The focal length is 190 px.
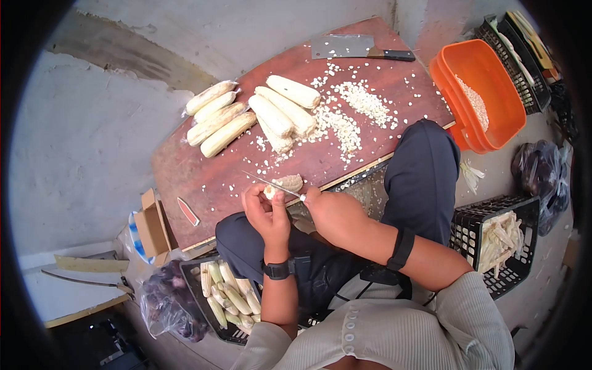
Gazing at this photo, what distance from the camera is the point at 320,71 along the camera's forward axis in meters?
0.427

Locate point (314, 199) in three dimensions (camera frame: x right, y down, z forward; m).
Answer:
(0.028, 0.019, 0.282)

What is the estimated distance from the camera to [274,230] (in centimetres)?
31.0

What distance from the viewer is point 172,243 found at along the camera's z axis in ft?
2.294

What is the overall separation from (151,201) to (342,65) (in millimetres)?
989

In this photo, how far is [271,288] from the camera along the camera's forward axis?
13.15 inches

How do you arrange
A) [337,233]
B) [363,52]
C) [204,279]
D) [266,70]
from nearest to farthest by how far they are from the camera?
1. [337,233]
2. [363,52]
3. [266,70]
4. [204,279]

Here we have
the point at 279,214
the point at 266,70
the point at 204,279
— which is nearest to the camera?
the point at 279,214

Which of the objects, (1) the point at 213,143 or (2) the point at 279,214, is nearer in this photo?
(2) the point at 279,214

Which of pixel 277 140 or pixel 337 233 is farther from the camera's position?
pixel 277 140

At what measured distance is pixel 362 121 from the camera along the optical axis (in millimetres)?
417

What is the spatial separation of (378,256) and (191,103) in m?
0.604

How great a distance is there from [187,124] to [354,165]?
20.88 inches

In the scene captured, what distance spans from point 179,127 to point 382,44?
696 mm

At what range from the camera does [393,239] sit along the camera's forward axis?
245 millimetres

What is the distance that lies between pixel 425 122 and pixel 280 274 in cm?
41.4

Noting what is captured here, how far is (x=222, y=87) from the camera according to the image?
451mm

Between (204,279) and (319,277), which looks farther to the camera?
(204,279)

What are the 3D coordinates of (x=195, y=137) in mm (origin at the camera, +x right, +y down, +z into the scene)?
(-283, -138, 466)

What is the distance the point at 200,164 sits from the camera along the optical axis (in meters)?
0.523

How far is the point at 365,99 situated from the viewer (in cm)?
40.6

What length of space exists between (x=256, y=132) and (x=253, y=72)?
0.629 feet

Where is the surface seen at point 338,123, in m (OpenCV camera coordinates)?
(0.100, -0.150, 0.424)
